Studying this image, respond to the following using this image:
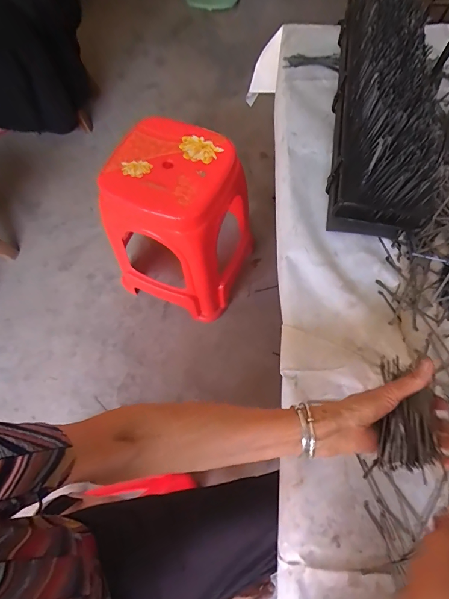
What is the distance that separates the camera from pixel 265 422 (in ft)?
1.219

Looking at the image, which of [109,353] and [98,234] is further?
[98,234]

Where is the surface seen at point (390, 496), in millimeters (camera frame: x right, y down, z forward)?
(211, 250, 440)

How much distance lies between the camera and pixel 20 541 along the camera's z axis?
251 mm

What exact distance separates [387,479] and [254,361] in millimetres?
692

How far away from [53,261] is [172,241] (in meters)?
0.582

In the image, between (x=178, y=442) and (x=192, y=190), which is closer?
(x=178, y=442)

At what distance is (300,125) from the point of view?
0.661 metres

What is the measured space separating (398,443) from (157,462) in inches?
10.08

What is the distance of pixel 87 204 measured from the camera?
49.05 inches

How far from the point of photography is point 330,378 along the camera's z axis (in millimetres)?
495

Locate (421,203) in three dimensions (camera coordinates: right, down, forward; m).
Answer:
(0.304, -0.148, 0.534)

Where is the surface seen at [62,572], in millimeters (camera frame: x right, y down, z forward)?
(-133, 224, 284)

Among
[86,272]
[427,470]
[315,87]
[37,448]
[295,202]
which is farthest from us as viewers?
[86,272]

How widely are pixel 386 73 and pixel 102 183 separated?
0.639m

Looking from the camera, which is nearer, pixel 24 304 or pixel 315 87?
pixel 315 87

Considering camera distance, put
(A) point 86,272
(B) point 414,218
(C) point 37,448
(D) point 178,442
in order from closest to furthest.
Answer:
(C) point 37,448 < (D) point 178,442 < (B) point 414,218 < (A) point 86,272

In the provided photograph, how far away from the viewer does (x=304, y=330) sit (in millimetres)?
533

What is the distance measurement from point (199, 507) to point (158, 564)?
8.4 centimetres

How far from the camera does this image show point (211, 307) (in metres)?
1.130

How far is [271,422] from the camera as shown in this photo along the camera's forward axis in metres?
0.373

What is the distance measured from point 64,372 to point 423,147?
113.9 centimetres

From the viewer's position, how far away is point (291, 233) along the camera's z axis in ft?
1.979
